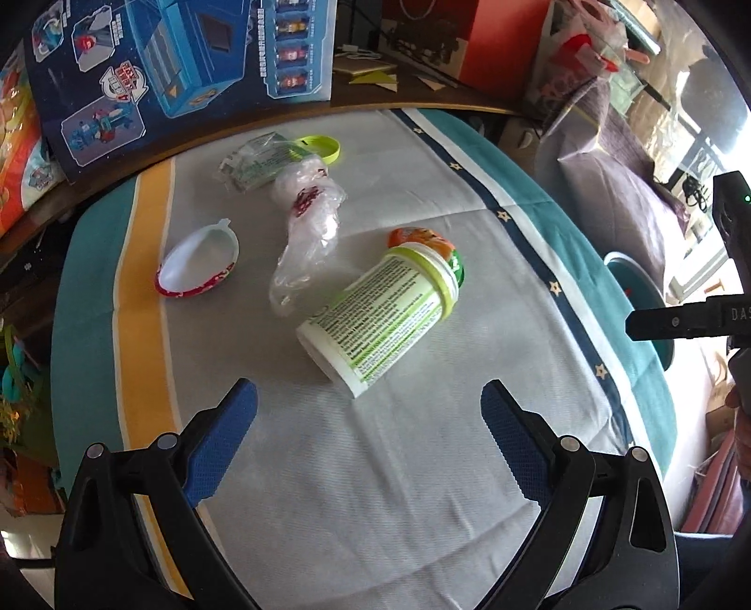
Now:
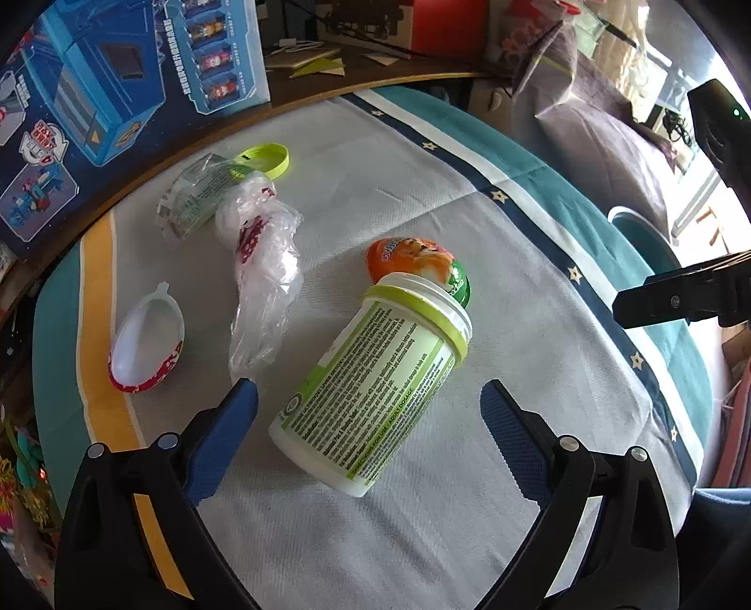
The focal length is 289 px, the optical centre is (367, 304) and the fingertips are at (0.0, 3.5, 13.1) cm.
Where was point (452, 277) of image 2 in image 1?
[451, 260]
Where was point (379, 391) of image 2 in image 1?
[385, 309]
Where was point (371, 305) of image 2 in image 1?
[389, 258]
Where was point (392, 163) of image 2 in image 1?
[422, 173]
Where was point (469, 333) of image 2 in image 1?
[455, 295]
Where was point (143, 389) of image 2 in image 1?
[186, 296]
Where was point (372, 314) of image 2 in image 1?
[389, 263]
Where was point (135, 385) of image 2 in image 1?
[179, 291]
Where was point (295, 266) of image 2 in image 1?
[334, 229]
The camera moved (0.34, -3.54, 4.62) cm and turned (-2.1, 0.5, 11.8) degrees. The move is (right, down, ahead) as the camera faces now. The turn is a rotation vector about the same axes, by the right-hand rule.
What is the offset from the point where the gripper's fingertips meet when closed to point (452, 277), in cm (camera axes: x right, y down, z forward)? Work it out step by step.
In image 1: (451, 260)
Lens distortion: small
Without the rotation = (451, 260) rotated by (2.1, -0.5, -11.8) degrees = (437, 233)
Disparity in y = 233 - 277 = -44 px
Pixels from centre = 233 - 304 = -71 px
Depth = (focal length · move down - pixels from centre · move ahead) / disparity = (289 · (-3.54) - (-71) · 4.62) / (-44) = (-1023.06 - (-328.02)) / (-44) = -695.04 / (-44) = 15.8 cm
Right of the camera ≈ 4.8 cm
Down from the camera ≈ -1.5 cm
From the fingertips = (right, down, depth) - fingertips = (4.8, -1.5, 15.8) - (0.0, 3.5, 13.1) = (4.8, -5.0, 2.7) cm
Between the fingers? no
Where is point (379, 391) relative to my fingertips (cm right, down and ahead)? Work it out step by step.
In image 1: (385, 309)
Lens distortion: small
Without the rotation = (385, 309) rotated by (2.1, -0.5, -11.8) degrees = (382, 295)
Disparity in y = 295 - 391 = -96 px
Pixels from centre = 295 - 304 = -9 px
Depth = (focal length · move down - pixels from centre · move ahead) / disparity = (289 · (-3.54) - (-9) · 4.62) / (-96) = (-1023.06 - (-41.58)) / (-96) = -981.48 / (-96) = 10.2 cm
Right of the camera = (x - centre x) · depth / focal length = (379 - 367) · 10.2 / 289 = 0.4 cm
Down from the camera = (y - centre y) · depth / focal length = (391 - 304) · 10.2 / 289 = 3.1 cm
From the fingertips = (right, down, depth) - fingertips = (0.4, 3.1, 10.2) - (0.0, 3.5, 13.1) = (0.4, -0.4, -2.9) cm
Between the fingers? maybe
